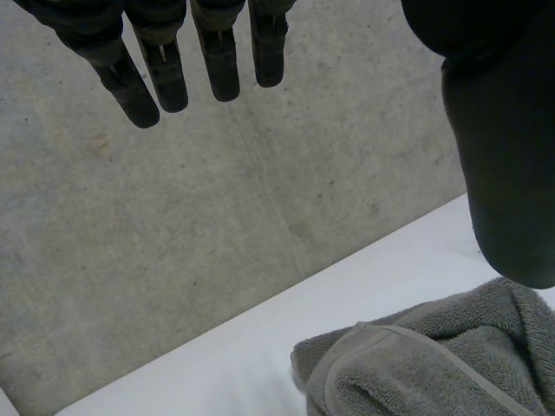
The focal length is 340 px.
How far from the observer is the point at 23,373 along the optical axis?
0.596 meters

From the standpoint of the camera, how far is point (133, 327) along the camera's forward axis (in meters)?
0.642

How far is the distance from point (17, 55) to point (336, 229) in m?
0.654

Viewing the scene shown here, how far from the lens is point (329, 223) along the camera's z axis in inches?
29.26

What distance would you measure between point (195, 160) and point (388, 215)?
0.448 metres

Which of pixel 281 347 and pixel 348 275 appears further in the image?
pixel 348 275

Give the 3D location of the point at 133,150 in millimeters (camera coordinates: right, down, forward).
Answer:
(-262, -109, 613)

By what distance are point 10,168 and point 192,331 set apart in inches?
16.91

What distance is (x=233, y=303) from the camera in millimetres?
696

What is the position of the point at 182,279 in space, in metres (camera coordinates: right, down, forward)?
(-0.186, 0.134, 0.661)

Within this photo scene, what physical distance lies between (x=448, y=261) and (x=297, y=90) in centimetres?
43.6

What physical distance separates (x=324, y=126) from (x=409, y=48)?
0.904ft

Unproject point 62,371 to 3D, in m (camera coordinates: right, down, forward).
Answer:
(-0.393, 0.292, 0.613)

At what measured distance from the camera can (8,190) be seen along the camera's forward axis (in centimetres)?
56.3

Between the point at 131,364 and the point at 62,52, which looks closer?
the point at 62,52

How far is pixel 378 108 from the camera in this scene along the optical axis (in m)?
0.752

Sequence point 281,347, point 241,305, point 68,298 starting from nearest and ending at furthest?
1. point 281,347
2. point 68,298
3. point 241,305

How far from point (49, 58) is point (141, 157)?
0.696ft

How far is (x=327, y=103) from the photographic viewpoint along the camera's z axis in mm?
715

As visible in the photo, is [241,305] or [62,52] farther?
[241,305]

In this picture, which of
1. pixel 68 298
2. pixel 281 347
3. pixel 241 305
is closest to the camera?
pixel 281 347

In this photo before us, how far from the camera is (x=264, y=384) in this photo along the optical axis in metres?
0.462

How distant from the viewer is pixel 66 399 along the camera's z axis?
0.619 meters
